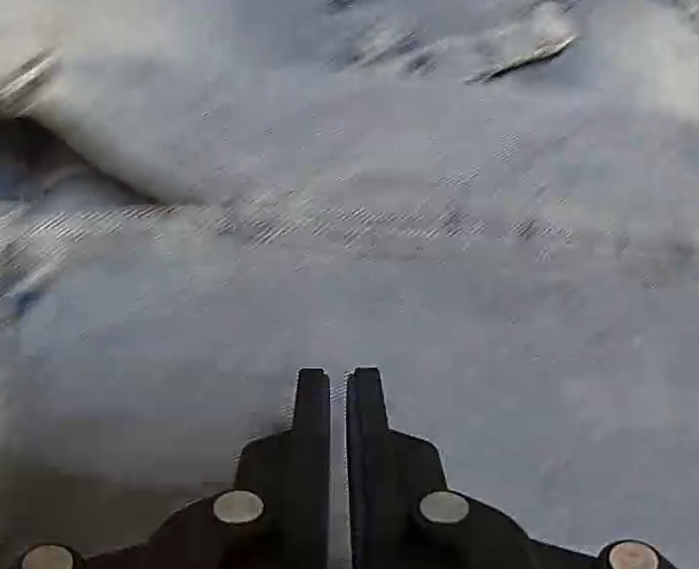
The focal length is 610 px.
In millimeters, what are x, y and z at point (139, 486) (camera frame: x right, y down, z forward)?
(-57, 57, 156)

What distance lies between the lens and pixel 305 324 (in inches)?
6.88

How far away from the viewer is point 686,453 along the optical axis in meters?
0.193

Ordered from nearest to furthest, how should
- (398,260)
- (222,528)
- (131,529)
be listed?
(222,528) < (131,529) < (398,260)

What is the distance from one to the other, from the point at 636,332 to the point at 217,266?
142 mm

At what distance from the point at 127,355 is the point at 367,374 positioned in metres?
0.077

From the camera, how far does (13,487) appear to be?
0.485ft

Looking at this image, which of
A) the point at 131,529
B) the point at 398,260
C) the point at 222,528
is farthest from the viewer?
the point at 398,260

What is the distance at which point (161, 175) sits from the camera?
172 millimetres

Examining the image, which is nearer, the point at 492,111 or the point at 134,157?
the point at 134,157

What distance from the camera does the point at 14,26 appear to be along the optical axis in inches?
6.65

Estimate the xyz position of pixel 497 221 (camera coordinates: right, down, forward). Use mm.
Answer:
(48, -20, 193)

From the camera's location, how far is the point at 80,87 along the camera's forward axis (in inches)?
6.73

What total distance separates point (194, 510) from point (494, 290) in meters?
0.132

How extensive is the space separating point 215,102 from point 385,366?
9.5 centimetres

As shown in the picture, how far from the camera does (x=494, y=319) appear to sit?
0.614 ft

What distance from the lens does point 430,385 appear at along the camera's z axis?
0.588 feet

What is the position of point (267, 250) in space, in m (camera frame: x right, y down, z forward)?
(-0.024, -0.010, 0.176)

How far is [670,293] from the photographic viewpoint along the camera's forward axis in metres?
0.203

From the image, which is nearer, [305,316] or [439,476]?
[439,476]

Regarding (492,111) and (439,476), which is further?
(492,111)

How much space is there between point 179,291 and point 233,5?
0.097 meters

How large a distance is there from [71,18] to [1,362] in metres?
0.113
